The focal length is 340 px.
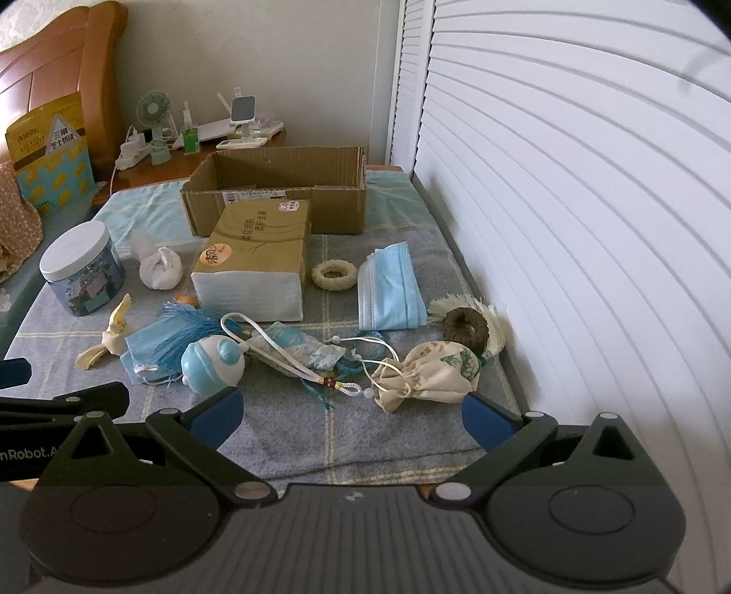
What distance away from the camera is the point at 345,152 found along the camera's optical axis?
0.458 metres

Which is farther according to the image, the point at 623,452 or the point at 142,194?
the point at 142,194

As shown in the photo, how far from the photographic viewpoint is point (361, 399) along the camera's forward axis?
10.11 inches

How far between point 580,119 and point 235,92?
949mm

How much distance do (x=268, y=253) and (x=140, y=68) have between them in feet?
3.471

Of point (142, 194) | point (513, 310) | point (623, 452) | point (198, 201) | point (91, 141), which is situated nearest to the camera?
point (623, 452)

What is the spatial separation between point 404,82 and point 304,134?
1.250 ft

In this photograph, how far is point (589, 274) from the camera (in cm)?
19.0

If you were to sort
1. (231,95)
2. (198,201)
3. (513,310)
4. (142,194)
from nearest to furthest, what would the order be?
(513,310), (198,201), (142,194), (231,95)

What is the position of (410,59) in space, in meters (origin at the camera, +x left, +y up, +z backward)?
(-0.142, 0.638, -0.677)

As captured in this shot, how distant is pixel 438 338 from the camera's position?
0.304 metres

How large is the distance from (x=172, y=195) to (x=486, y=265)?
0.504 metres

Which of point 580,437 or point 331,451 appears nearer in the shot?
point 580,437

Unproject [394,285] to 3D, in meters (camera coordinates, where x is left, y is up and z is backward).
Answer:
(-0.037, 0.025, -0.306)

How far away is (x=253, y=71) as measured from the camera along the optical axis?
0.827 metres

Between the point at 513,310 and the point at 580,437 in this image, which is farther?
the point at 513,310

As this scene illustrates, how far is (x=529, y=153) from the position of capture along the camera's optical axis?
0.805ft

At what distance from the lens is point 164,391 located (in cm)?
25.3

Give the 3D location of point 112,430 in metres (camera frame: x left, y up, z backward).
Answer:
(0.061, -0.030, -0.067)

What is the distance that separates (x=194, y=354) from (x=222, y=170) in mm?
357

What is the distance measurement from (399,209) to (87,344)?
43.0 cm

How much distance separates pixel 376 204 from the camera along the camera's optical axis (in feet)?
1.533

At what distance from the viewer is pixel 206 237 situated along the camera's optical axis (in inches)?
16.20
